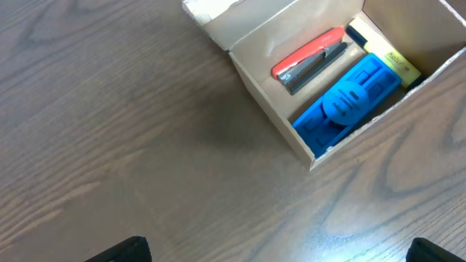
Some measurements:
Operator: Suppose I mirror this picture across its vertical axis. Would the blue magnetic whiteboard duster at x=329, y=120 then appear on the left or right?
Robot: Left.
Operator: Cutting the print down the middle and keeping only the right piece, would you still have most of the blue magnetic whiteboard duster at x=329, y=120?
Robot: Yes.
